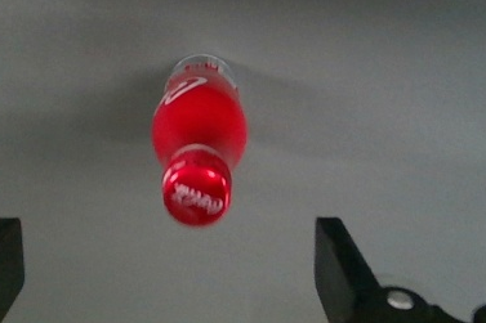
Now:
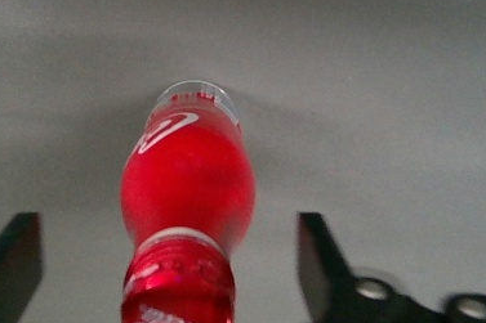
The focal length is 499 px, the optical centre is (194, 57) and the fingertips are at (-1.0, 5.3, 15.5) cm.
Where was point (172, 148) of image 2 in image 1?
[189, 100]
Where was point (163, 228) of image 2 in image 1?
[184, 145]
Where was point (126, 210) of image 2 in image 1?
[157, 141]
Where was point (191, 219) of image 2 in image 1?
[203, 139]
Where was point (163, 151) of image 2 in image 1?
[182, 103]
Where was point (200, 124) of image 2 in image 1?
[208, 85]
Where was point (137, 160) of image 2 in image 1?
[164, 108]
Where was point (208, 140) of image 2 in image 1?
[215, 95]
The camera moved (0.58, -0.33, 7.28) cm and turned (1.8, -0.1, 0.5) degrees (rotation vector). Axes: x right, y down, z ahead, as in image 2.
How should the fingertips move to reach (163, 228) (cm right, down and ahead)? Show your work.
Same point in image 1: (184, 145)
Lens distortion: small
With the camera's turn undone = (184, 145) rotated by (-1.8, 0.1, -0.5) degrees = (186, 161)
Shift in y = 161 - 228 = -67 px
Pixels from centre = 161 - 57 = 104 px
Depth = (focal length * move down - pixels from centre * move ahead) / shift = (499 * (-0.33) - 104 * 7.28) / (-67) = (-164.67 - 757.12) / (-67) = -921.79 / (-67) = 13.8 cm
Right of the camera = (x - centre x) * depth / focal length = (163 - 194) * 13.8 / 499 = -0.9 cm
Down from the camera = (y - centre y) * depth / focal length = (228 - 57) * 13.8 / 499 = 4.7 cm
Offset = (right, down, depth) - fingertips = (-0.9, 4.7, 13.8) - (-1.0, 5.3, 15.5) = (0.1, -0.6, -1.7) cm
Is that point where the fingertips would close? yes
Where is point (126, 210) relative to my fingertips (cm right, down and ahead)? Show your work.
Same point in image 1: (157, 141)
Lens distortion: small
With the camera's turn undone = (157, 141) rotated by (-1.8, 0.1, -0.5) degrees = (158, 158)
Shift in y = 158 - 210 = -52 px
Pixels from centre = 158 - 57 = 101 px
Depth = (focal length * move down - pixels from centre * move ahead) / shift = (499 * (-0.33) - 101 * 7.28) / (-52) = (-164.67 - 735.28) / (-52) = -899.95 / (-52) = 17.3 cm
Right of the camera = (x - centre x) * depth / focal length = (126 - 194) * 17.3 / 499 = -2.4 cm
Down from the camera = (y - centre y) * depth / focal length = (210 - 57) * 17.3 / 499 = 5.3 cm
Offset = (right, down, depth) - fingertips = (-2.4, 5.3, 17.3) - (-1.0, 5.3, 15.5) = (-1.4, 0.0, 1.8) cm
Is that point where the fingertips would close? no
